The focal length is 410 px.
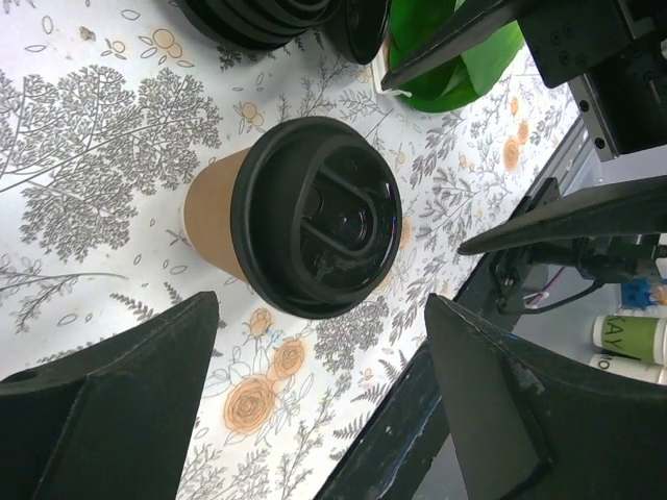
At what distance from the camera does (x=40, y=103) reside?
0.603 feet

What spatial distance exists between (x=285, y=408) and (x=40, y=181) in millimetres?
210

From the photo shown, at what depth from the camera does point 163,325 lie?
0.108 meters

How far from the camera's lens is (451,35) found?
169 mm

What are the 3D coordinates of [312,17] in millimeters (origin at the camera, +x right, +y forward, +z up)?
(-7, 208, 121)

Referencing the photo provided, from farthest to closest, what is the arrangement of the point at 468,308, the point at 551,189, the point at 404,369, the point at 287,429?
the point at 551,189
the point at 468,308
the point at 404,369
the point at 287,429

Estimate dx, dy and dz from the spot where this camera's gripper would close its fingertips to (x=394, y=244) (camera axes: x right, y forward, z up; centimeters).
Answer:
(3.3, 3.5, 2.2)

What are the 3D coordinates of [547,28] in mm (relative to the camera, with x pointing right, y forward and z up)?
(104, 190, 106)

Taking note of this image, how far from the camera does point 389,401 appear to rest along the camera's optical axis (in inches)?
15.05

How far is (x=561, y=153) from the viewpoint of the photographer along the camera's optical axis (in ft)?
1.917

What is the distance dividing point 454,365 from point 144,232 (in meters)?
0.175

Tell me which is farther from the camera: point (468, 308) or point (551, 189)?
point (551, 189)

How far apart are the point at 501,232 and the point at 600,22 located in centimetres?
9.4

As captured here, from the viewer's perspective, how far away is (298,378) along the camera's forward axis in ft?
0.995

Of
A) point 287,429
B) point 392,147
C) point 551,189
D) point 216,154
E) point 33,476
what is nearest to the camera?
point 33,476

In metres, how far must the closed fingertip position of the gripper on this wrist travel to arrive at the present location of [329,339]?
0.177

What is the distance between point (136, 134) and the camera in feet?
0.695

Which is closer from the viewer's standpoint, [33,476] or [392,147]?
[33,476]

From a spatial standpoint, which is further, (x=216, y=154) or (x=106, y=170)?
(x=216, y=154)

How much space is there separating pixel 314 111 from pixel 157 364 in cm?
22.9

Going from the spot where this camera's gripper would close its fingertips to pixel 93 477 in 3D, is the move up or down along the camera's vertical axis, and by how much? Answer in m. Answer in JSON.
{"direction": "down", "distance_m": 0.022}

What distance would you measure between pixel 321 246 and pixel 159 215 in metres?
0.110

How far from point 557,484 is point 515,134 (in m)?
0.492

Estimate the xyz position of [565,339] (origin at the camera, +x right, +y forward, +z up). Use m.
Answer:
(0.406, 0.685, -0.144)

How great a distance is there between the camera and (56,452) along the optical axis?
6.2 cm

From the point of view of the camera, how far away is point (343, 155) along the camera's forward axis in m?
0.166

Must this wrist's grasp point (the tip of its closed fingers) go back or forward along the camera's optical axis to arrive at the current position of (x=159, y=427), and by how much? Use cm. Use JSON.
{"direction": "back", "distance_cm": 4.9}
